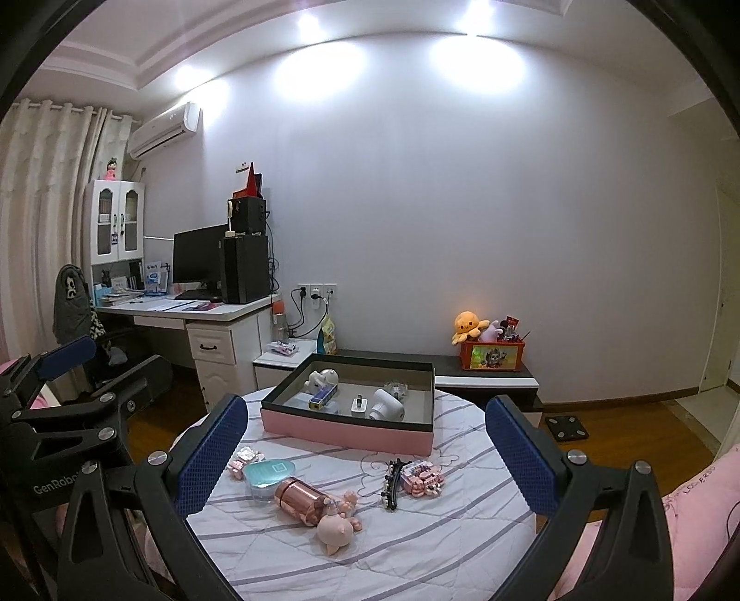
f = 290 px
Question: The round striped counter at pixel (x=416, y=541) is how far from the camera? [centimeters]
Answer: It's roughly 23.1 cm from the lens.

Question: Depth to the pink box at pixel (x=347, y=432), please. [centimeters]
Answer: Approximately 39.9 cm.

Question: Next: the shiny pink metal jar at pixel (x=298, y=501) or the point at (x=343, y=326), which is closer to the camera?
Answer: Should be the shiny pink metal jar at pixel (x=298, y=501).

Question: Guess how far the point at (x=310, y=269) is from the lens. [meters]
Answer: Depth: 1.627 m.

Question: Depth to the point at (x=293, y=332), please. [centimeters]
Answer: 172.2 cm or so.

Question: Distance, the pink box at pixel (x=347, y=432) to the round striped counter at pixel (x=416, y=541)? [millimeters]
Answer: It comes to 198 mm.

